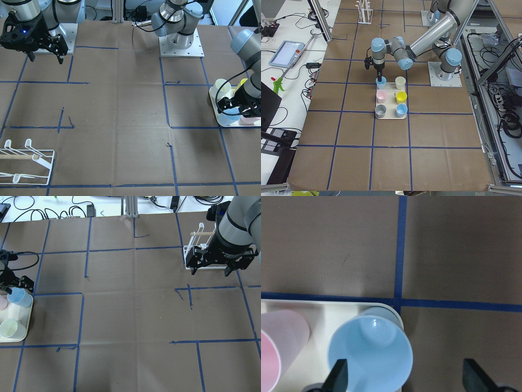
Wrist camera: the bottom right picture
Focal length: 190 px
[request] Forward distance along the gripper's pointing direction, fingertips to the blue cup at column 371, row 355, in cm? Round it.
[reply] roughly 7 cm
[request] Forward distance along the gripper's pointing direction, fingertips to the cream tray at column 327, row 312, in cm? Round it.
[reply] roughly 9 cm
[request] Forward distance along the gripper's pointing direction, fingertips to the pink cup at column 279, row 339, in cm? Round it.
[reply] roughly 2 cm
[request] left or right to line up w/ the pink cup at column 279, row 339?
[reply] left
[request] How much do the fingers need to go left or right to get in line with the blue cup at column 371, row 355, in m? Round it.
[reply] left 0.04 m
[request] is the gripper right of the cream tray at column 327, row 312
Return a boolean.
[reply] true
